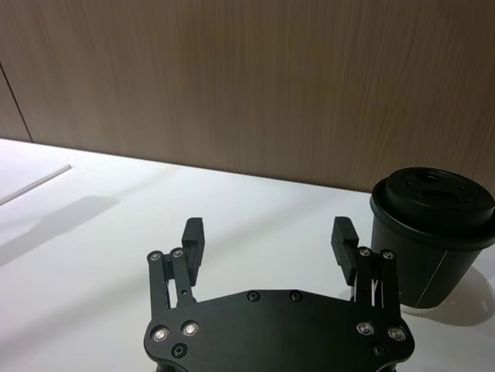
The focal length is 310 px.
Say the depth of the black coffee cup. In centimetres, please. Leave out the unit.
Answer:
19.9
